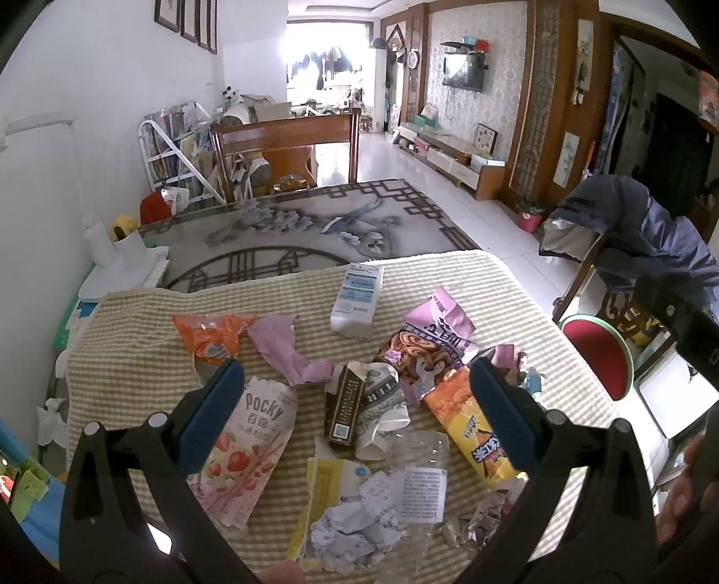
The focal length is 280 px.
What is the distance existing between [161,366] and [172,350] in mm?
29

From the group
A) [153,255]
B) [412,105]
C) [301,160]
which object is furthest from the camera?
[412,105]

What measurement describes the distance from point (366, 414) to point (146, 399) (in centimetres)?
28.4

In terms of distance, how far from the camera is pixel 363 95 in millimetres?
4331

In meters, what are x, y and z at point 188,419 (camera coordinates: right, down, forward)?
(-0.049, 0.040, 0.062)

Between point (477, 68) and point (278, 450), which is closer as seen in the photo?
point (278, 450)

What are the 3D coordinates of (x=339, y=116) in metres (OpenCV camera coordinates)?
(-0.050, -0.449, 0.657)

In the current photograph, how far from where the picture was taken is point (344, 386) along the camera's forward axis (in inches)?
9.68

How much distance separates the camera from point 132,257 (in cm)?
38.6

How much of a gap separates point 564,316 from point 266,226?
889 millimetres

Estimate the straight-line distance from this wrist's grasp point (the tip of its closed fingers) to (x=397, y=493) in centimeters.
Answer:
13.9

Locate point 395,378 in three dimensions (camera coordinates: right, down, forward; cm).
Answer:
(3.6, 9.3, 25.1)

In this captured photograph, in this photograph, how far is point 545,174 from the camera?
1890 millimetres

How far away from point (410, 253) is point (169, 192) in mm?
942

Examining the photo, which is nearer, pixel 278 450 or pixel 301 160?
pixel 278 450

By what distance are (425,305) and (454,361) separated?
63mm

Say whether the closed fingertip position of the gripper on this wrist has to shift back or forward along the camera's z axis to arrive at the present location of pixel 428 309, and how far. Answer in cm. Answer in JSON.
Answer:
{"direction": "forward", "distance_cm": 13.7}

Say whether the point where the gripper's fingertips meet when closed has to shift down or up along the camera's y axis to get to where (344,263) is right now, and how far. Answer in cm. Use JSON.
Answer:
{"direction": "up", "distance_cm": 6.6}

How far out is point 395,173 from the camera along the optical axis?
9.469ft

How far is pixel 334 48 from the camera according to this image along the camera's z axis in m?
3.71

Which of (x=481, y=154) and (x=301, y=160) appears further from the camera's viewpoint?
(x=481, y=154)

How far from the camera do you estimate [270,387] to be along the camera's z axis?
243 millimetres

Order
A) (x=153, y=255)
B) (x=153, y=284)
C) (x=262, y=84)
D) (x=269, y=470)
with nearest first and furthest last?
(x=269, y=470)
(x=153, y=284)
(x=153, y=255)
(x=262, y=84)

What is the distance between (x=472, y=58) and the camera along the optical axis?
2102 millimetres

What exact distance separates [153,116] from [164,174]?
252mm

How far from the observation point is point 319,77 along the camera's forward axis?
4.10 m

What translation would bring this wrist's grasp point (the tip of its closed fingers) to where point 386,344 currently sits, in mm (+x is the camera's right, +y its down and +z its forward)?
(30, 30, 151)
